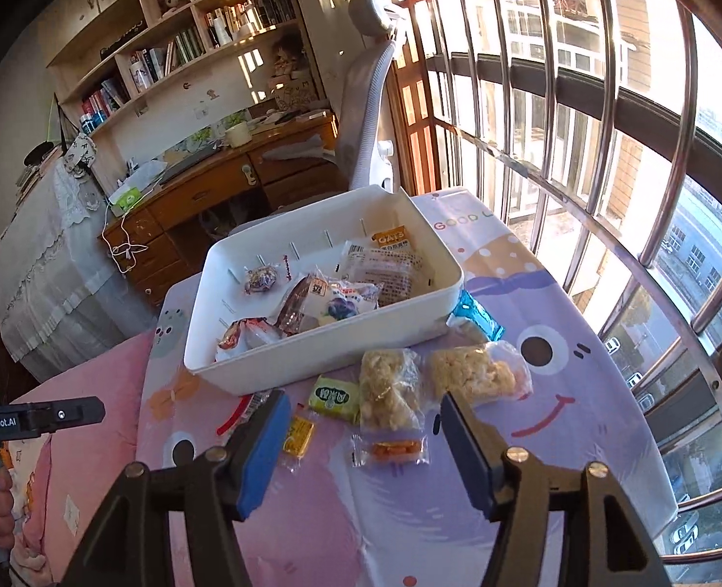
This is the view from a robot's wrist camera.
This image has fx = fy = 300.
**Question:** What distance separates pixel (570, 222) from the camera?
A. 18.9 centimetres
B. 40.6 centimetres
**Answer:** B.

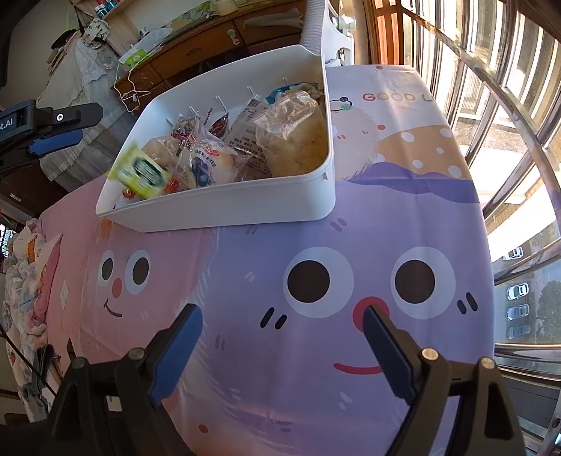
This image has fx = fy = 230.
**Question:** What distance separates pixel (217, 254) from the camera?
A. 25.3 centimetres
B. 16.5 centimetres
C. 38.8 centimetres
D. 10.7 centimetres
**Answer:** A.

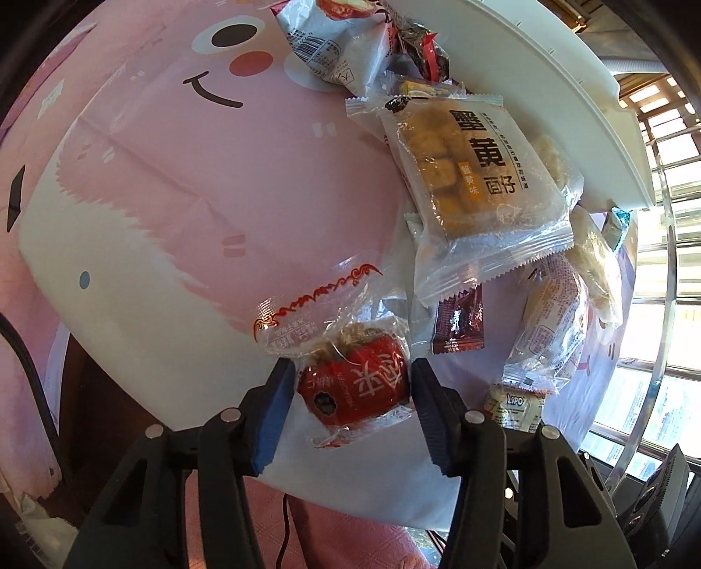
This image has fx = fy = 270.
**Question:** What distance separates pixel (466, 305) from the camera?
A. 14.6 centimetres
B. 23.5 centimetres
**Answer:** A.

